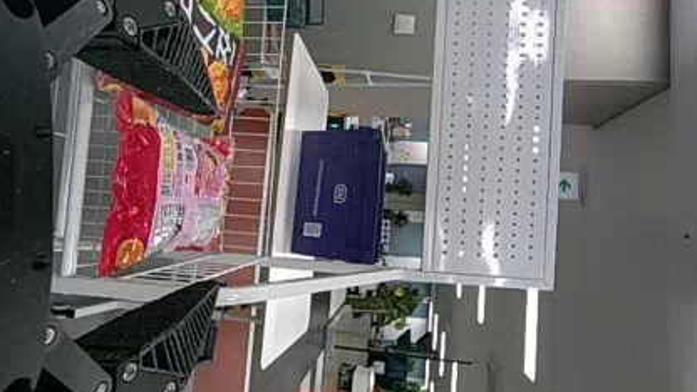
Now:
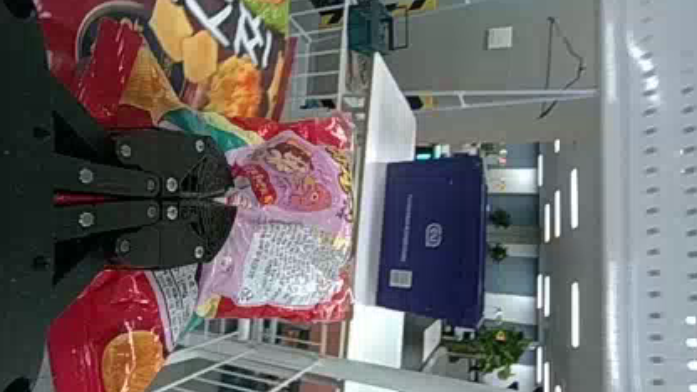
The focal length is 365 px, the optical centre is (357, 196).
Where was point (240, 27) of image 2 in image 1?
[219, 41]
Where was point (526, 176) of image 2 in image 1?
[425, 149]
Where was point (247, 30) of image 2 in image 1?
[222, 43]
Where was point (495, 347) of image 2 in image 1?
[393, 302]
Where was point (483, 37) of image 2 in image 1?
[390, 22]
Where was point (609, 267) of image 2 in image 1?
[427, 196]
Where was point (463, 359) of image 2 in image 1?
[365, 315]
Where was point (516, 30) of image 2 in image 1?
[418, 19]
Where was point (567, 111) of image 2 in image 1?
hidden
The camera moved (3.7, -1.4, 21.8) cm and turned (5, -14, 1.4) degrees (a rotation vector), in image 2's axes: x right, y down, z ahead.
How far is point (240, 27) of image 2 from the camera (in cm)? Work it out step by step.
Same point in image 1: (219, 41)
Lens distortion: small
With the camera's turn undone = (219, 41) rotated by (-5, 14, -1.4) degrees = (314, 87)
Shift in x = 314 - 240 = 74 px
Pixels from centre = 314 - 357 = -43 px
Depth = (focal length × move right - pixels from centre × move ahead) / shift = (365 × 3.7 - (-43) × 21.8) / 74 = (1350.5 - (-937.4)) / 74 = 2287.9 / 74 = 30.9 cm
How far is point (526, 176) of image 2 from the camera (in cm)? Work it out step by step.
Same point in image 1: (425, 149)
Lens distortion: small
With the camera's turn undone = (425, 149) rotated by (-5, 14, -1.4) degrees = (522, 176)
Shift in x = 522 - 526 = -4 px, too small to triangulate
Depth ≈ 876.0 cm
